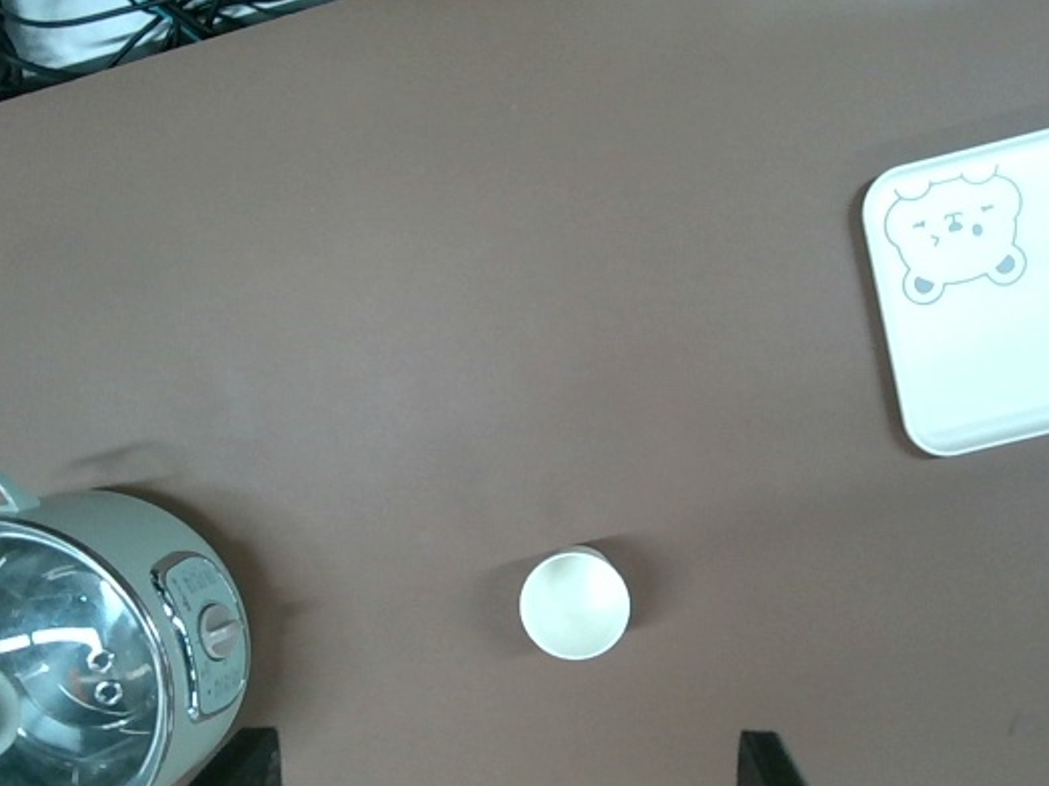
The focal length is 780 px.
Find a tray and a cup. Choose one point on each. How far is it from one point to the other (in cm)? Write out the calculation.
Tray: pixel (1029, 255), depth ≈ 58.4 cm
Cup: pixel (576, 602), depth ≈ 54.7 cm
Offset across the image ≈ 42.9 cm
Depth offset = 58.4 − 54.7 = 3.7 cm
Total distance = √(offset across the image² + depth offset²) = √(42.9² + 3.7²) = 43.1 cm
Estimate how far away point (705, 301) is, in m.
0.604
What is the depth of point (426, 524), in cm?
63.4
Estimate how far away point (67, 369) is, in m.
0.637
